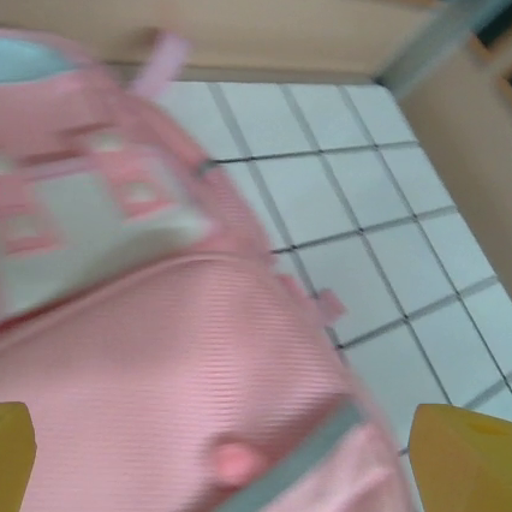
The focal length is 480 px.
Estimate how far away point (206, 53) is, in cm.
49.7
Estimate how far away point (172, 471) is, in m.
0.177
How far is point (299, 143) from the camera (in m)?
0.518
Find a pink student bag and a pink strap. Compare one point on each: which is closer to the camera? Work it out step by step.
Pink student bag: pixel (42, 249), depth ≈ 19.8 cm
Pink strap: pixel (171, 52), depth ≈ 43.4 cm
Depths: 19.8 < 43.4
Answer: pink student bag
